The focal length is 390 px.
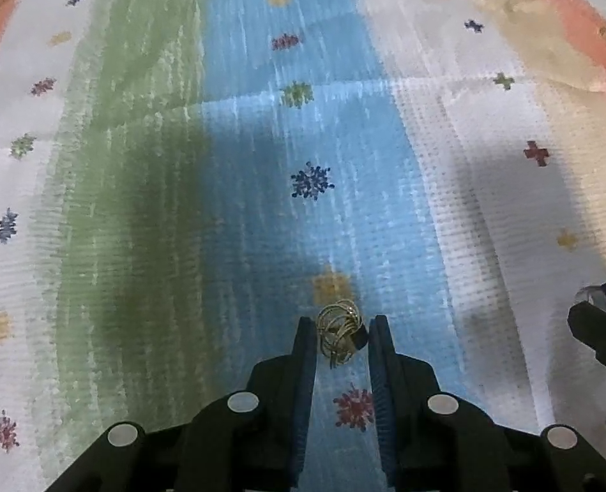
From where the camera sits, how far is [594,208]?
201 mm

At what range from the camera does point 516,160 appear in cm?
21.0

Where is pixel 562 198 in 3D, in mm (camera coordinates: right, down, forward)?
(159, -29, 202)

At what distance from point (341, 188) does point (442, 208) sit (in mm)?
56

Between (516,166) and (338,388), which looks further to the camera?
(516,166)

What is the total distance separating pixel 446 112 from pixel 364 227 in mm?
96

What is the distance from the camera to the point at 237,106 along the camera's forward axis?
0.22 m

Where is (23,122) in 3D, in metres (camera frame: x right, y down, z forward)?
(-0.202, -0.085, 0.219)

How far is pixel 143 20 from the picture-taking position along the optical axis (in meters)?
0.26

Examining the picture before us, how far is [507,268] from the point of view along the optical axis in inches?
7.47

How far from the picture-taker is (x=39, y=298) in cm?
17.7

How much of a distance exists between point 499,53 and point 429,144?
116 mm

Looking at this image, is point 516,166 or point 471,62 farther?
point 471,62

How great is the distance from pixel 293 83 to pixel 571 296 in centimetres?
21.1

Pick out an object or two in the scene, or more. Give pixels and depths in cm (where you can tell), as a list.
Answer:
- gold wire ring (341, 335)
- striped bedspread (463, 70): 23.5 cm

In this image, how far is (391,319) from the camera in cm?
18.3

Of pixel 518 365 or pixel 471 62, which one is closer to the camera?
pixel 518 365

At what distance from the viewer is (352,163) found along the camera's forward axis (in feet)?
0.69
